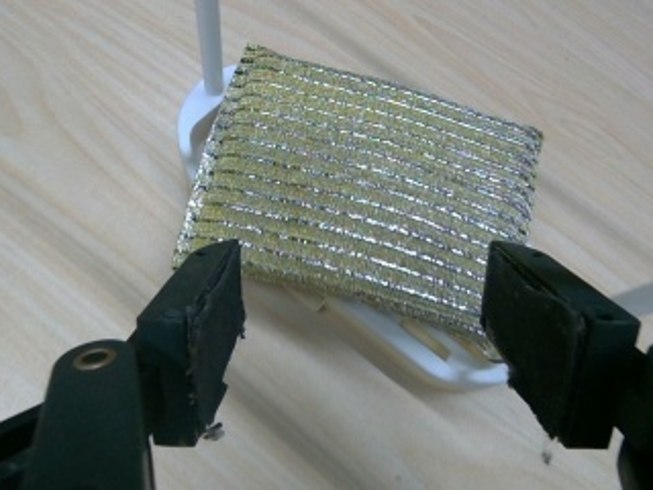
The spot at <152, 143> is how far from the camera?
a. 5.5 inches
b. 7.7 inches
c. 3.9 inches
b
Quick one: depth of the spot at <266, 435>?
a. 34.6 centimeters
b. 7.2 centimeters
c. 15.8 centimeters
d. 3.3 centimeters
c
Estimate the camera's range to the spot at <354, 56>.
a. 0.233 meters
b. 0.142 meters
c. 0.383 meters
a
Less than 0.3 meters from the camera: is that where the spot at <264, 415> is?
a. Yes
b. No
a
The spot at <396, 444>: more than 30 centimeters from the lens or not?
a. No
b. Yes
a
